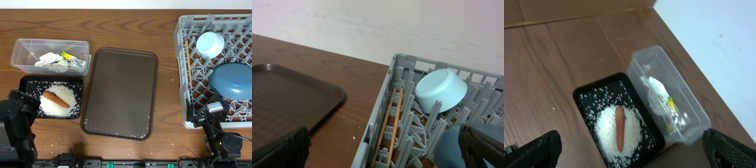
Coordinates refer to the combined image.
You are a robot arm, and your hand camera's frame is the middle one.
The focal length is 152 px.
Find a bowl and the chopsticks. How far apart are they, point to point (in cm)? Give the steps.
Bowl: pixel (441, 90), depth ≈ 30.6 cm
Chopsticks: pixel (395, 125), depth ≈ 30.9 cm
Gap across the image ≈ 11.7 cm
Depth gap = 30.9 − 30.6 = 0.3 cm
Total distance = √(gap across the image² + depth gap²) = √(11.7² + 0.3²) = 11.7 cm
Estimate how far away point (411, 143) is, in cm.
19.5
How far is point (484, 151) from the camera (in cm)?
6.7
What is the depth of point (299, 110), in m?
0.33
